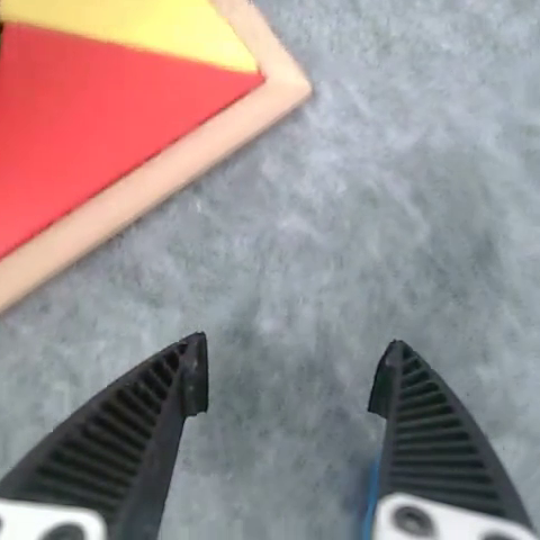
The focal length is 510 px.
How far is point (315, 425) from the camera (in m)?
0.15
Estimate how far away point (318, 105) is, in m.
0.15
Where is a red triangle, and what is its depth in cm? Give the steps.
Position in the image: (81, 109)
Edge pixels: (10, 24), (114, 179)
Size in pixels = sqrt((114 - 10)^2 + (179 - 24)^2) = 187 px
Physical size ≈ 4.6 cm
Depth = focal length * physical size / size in pixels = 510 * 4.6 / 187 = 12.5 cm
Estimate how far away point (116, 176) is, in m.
0.13
